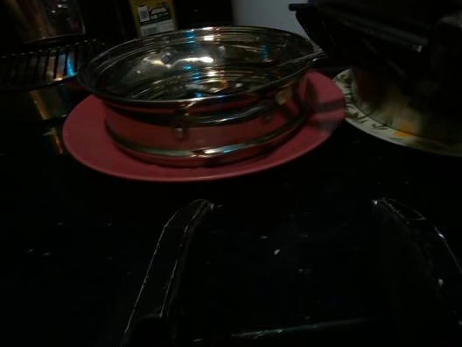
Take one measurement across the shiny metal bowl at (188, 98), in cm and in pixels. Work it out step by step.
Actual span ≈ 12.5 cm
Opposite edges: (106, 108), (302, 85)
Span in pixels = sqrt((302 - 106)^2 + (108 - 85)^2) = 197 px
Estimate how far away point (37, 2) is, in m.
0.354
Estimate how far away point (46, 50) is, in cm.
37.2
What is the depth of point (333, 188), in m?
0.216
